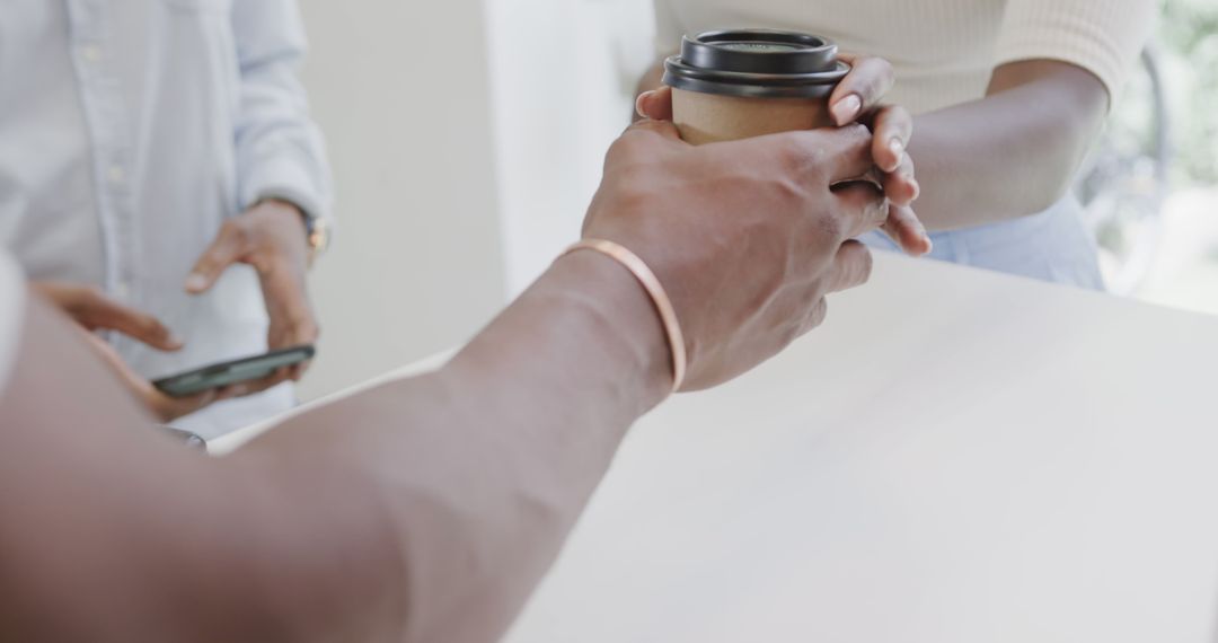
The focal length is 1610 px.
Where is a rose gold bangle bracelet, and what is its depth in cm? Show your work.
Position in the image: (652, 292)
Opposite edges: (602, 239), (683, 382)
Size in the image = sqrt((683 - 602)^2 + (382 - 239)^2) = 164 px
Physical size: about 7.6 cm
Distance = focal length * physical size / size in the image = 1610 * 7.6 / 164 = 74.6 cm
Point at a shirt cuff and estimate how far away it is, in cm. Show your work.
Position in the image: (287, 188)
Opposite edges: (244, 177), (329, 201)
Size in the image = sqrt((329 - 244)^2 + (201 - 177)^2) = 88 px
Physical size: about 7.1 cm
Distance = focal length * physical size / size in the image = 1610 * 7.1 / 88 = 129.9 cm
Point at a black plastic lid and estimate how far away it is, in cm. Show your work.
Position in the image: (757, 63)
Opposite edges: (664, 63), (849, 65)
Size in the image = sqrt((849 - 664)^2 + (65 - 63)^2) = 185 px
Physical size: about 9.6 cm
Distance = focal length * physical size / size in the image = 1610 * 9.6 / 185 = 83.5 cm
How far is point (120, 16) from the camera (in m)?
1.169
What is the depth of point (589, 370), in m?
0.700
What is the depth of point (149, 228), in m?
1.239
